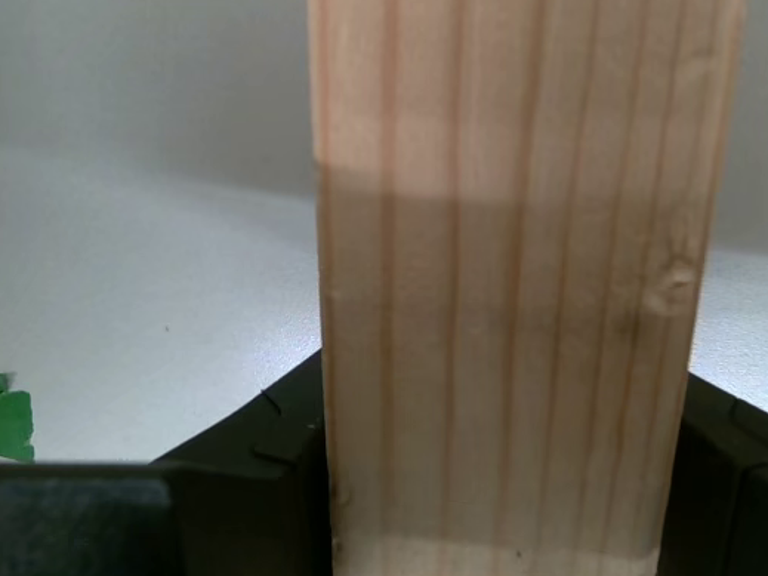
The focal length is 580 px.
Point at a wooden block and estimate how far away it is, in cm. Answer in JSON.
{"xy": [527, 43], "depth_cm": 5.6}
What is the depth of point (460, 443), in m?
0.07
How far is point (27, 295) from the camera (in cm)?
14.6
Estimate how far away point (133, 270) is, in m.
0.14
